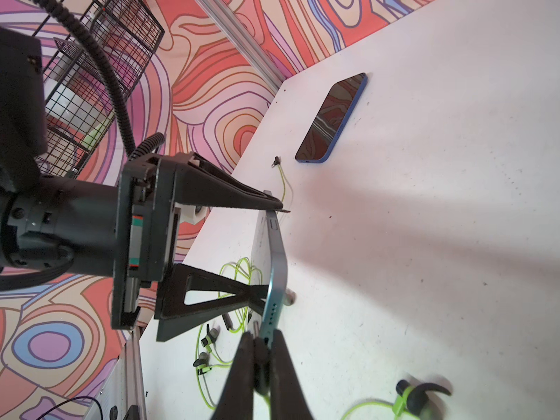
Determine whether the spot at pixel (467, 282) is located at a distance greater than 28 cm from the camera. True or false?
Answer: false
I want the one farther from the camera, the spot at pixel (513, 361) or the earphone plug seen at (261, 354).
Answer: the spot at pixel (513, 361)
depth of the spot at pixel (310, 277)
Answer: 26.8 cm
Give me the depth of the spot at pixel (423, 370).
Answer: 16.6 cm
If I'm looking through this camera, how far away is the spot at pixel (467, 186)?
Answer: 20.3 cm
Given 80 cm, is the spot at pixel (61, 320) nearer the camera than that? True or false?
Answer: true
